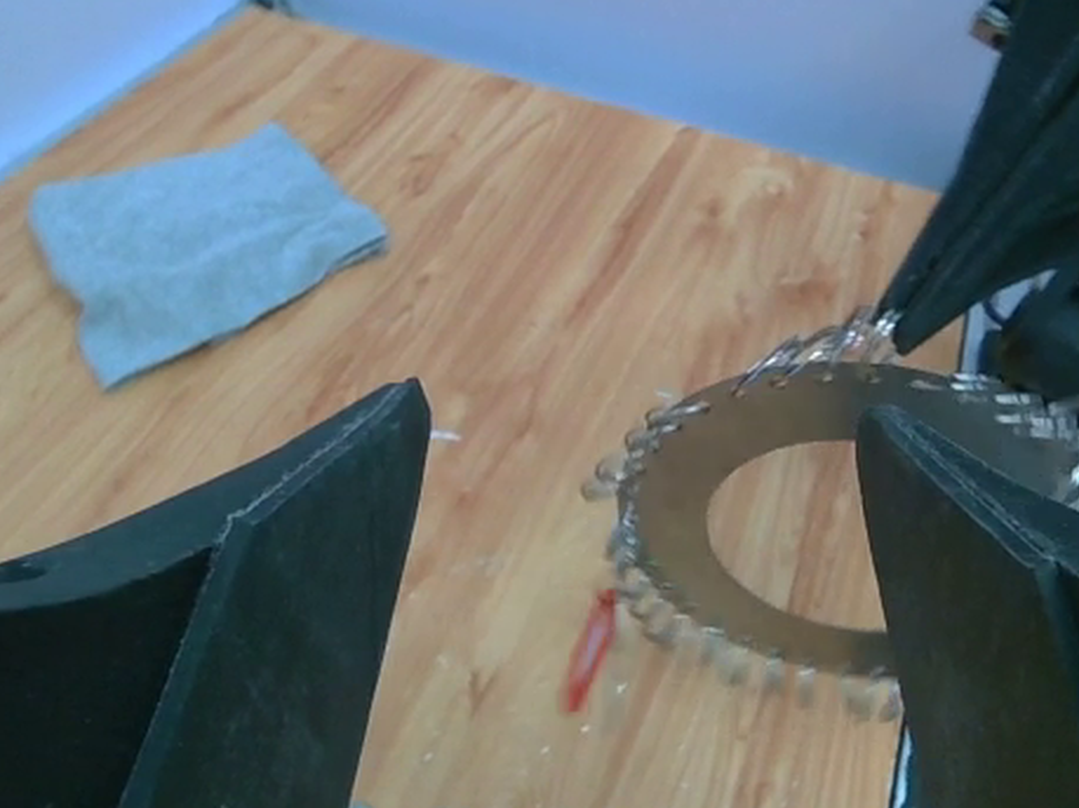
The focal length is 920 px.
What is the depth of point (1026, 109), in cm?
19.5
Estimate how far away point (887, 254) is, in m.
0.710
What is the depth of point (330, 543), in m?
0.105
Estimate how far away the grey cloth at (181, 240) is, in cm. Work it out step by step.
Actual size ~ 19.0 cm
Edges: (68, 290), (329, 177)
Apparent size = sqrt((329 - 68)**2 + (290 - 177)**2) = 284 px
Depth = focal length * actual size / apparent size = 920 * 19.0 / 284 = 61.5 cm
